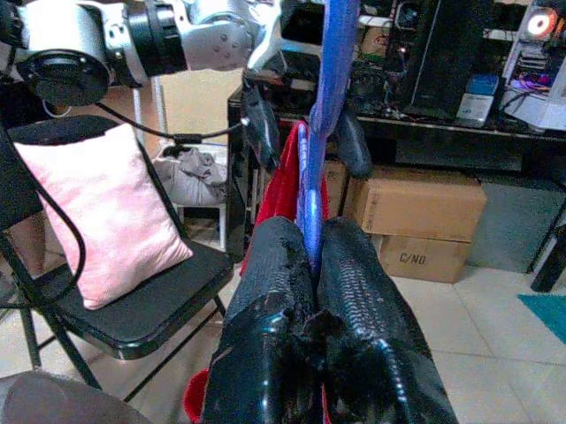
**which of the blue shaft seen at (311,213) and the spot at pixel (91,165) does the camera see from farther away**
The spot at pixel (91,165), it's more distant.

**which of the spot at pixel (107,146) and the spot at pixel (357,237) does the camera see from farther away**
The spot at pixel (107,146), it's more distant.

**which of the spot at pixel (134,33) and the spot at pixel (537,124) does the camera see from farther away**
The spot at pixel (537,124), it's more distant.

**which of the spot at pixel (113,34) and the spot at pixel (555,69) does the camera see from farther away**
The spot at pixel (555,69), it's more distant.

